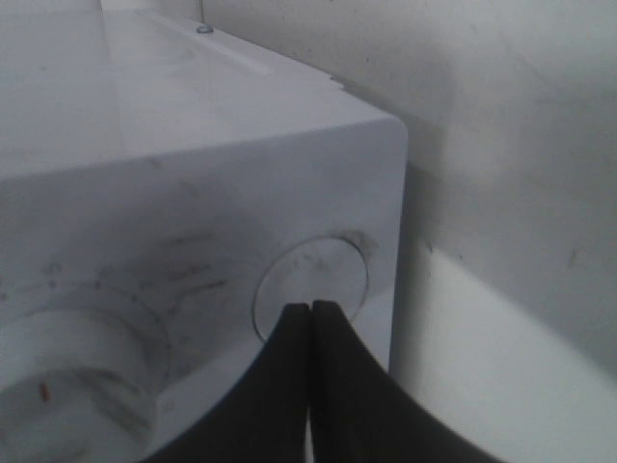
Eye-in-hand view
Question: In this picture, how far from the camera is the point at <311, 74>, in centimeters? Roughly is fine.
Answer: 16 cm

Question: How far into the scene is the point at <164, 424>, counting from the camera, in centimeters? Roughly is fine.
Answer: 12 cm

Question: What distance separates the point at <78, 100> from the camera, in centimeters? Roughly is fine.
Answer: 13 cm

